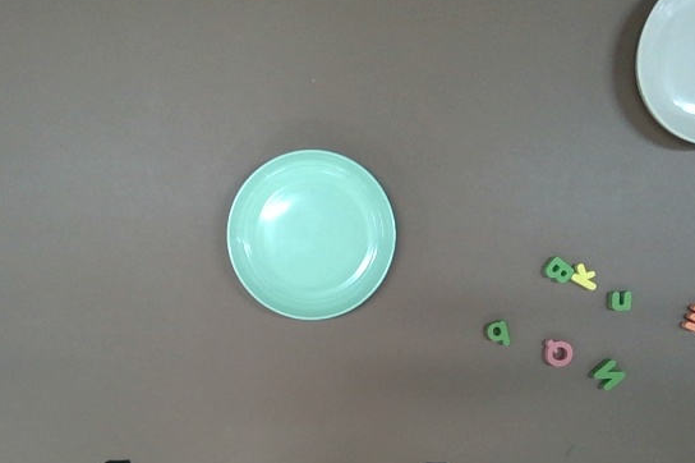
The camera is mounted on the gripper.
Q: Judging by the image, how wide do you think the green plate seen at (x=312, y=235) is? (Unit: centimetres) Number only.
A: 20.1
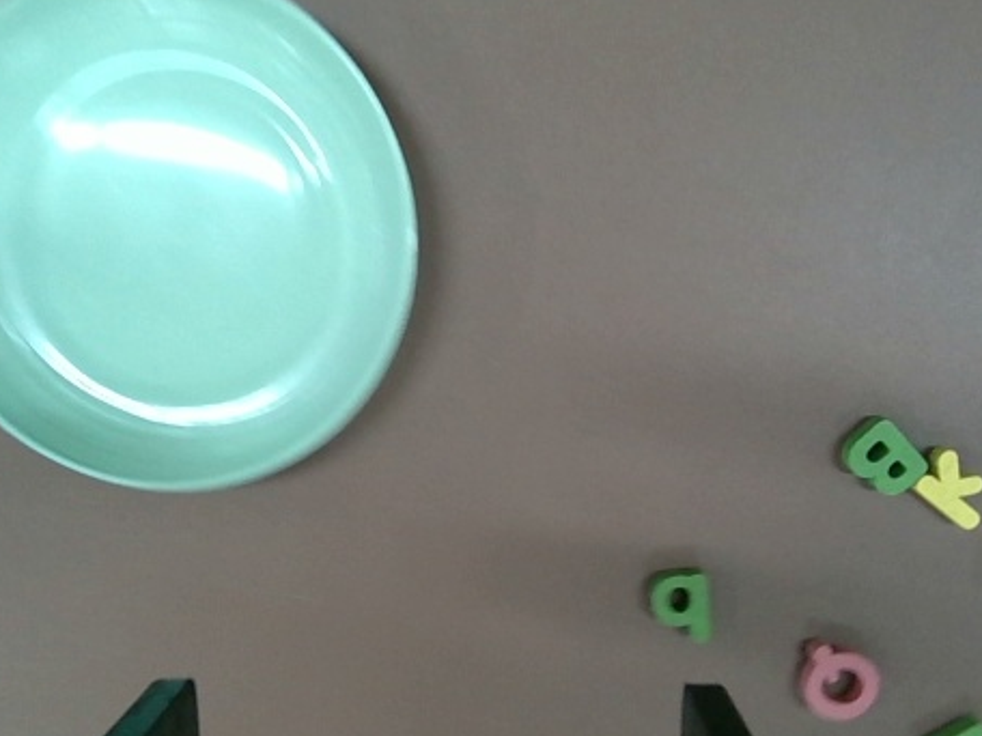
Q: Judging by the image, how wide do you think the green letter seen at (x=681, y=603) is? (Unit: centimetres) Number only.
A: 2.8
